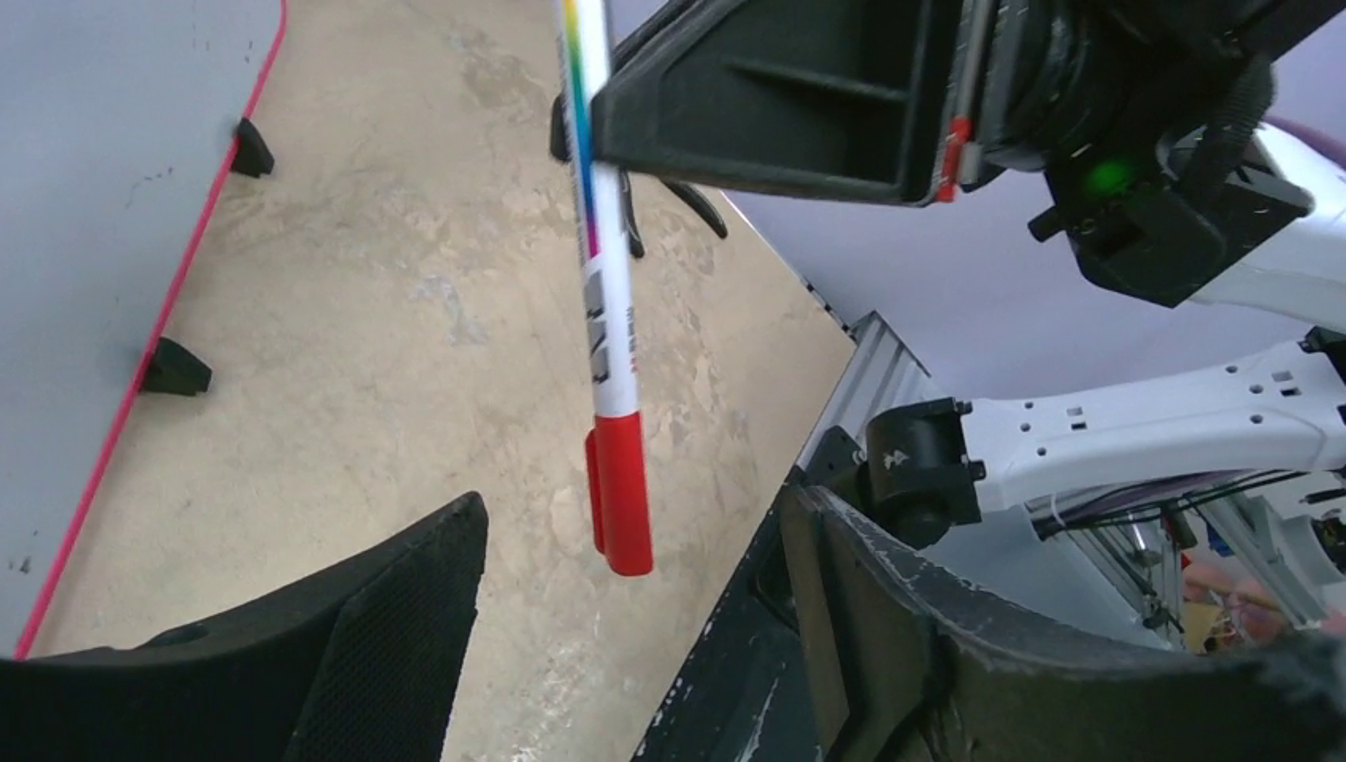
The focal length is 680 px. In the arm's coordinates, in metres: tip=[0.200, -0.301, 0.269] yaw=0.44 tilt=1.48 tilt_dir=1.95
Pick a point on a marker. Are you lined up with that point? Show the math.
Marker: at (615, 443)
Where the gripper would land if it went straight down: (618, 518)
Error right in the image: about -0.007 m
Error up in the image: about 0.012 m
Image right, in the arm's axes = (cos(yaw), sin(yaw)) = (cos(0.44), sin(0.44)) = (0.905, 0.426)
Image up, in the arm's axes = (-sin(yaw), cos(yaw)) = (-0.426, 0.905)
Move = error right * image right + error up * image up = -0.007 * (0.905, 0.426) + 0.012 * (-0.426, 0.905) = (-0.011, 0.008) m
New position = tip + move = (0.200, -0.301) + (-0.011, 0.008) = (0.189, -0.293) m
Length of the move = sqrt((-0.011)^2 + 0.008^2) = 0.014 m
Lined up (within 0.02 m)? 0.014 < 0.02, so yes
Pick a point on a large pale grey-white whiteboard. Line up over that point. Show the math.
Large pale grey-white whiteboard: at (132, 72)
Where the gripper would land if it went straight down: (618, 518)
Error right in the image: about -0.174 m
Error up in the image: about 0.207 m
Image right, in the arm's axes = (cos(yaw), sin(yaw)) = (cos(0.44), sin(0.44)) = (0.905, 0.426)
Image up, in the arm's axes = (-sin(yaw), cos(yaw)) = (-0.426, 0.905)
Move = error right * image right + error up * image up = -0.174 * (0.905, 0.426) + 0.207 * (-0.426, 0.905) = (-0.246, 0.113) m
New position = tip + move = (0.200, -0.301) + (-0.246, 0.113) = (-0.046, -0.188) m
Length of the move = sqrt((-0.246)^2 + 0.113^2) = 0.271 m
Lined up to begin with (within 0.02 m)? 0.271 >= 0.02, so no
